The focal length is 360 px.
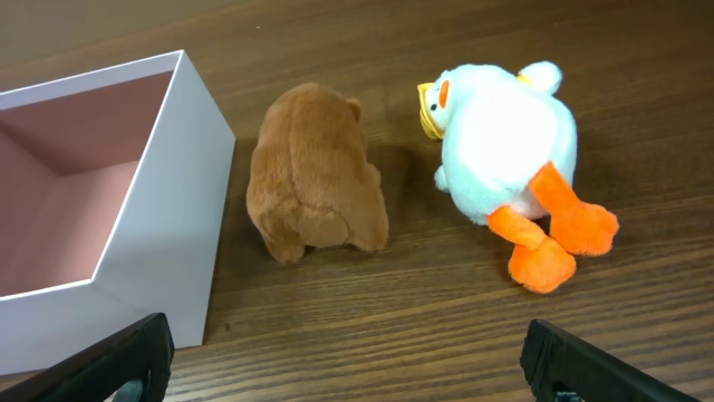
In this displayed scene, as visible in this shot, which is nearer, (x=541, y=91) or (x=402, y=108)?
(x=541, y=91)

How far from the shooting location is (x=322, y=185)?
0.193 metres

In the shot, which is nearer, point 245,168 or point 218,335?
point 218,335

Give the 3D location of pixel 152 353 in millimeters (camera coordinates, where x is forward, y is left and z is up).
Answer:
(84, 47, -36)

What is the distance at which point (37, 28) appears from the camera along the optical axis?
2.025 feet

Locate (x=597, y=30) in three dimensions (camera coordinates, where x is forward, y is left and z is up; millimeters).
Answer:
(340, -231, 160)

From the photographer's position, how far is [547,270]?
19.2 centimetres

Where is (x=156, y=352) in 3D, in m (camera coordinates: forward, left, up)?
(0.086, 0.047, -0.036)

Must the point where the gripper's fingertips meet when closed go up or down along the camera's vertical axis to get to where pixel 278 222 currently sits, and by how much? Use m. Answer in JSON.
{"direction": "up", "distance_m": 0.022}

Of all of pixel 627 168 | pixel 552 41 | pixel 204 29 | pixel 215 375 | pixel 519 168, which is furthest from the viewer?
pixel 204 29

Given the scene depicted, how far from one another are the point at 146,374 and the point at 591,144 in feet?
0.966

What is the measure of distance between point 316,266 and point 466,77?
15.7cm

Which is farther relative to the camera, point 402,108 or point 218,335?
point 402,108

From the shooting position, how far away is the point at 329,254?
245mm

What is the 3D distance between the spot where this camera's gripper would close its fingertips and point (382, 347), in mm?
118

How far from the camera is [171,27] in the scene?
52.9cm

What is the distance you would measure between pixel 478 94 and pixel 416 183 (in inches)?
3.18

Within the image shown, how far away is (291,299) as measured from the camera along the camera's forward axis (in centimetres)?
22.9

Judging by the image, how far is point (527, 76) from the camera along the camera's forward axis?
211 millimetres

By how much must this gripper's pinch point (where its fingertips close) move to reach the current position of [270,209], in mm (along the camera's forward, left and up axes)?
(103, 45, 29)

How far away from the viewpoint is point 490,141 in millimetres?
193

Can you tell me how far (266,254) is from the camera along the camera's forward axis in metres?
0.254

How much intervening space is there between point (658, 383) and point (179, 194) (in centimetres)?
22.9

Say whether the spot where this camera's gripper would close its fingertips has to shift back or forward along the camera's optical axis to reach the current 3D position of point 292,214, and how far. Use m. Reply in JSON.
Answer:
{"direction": "forward", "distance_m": 0.105}

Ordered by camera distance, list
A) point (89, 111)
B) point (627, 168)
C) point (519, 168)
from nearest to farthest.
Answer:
point (519, 168) < point (627, 168) < point (89, 111)

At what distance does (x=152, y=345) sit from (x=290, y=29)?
44.6cm

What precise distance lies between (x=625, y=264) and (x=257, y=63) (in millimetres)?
394
